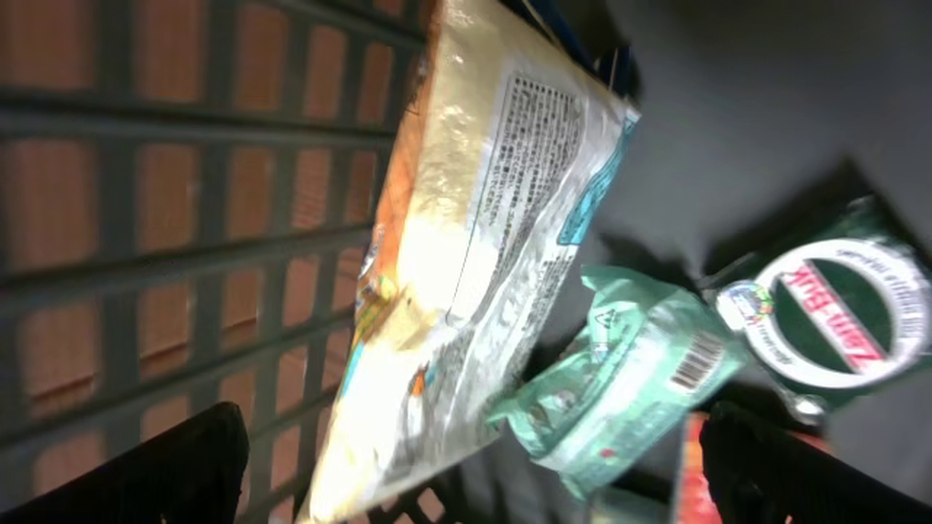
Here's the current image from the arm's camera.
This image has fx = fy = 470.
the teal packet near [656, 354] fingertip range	12.5 cm.
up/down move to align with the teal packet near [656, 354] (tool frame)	4.6 cm down.
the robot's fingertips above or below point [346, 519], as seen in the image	Above.
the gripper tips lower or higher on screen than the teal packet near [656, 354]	Lower.
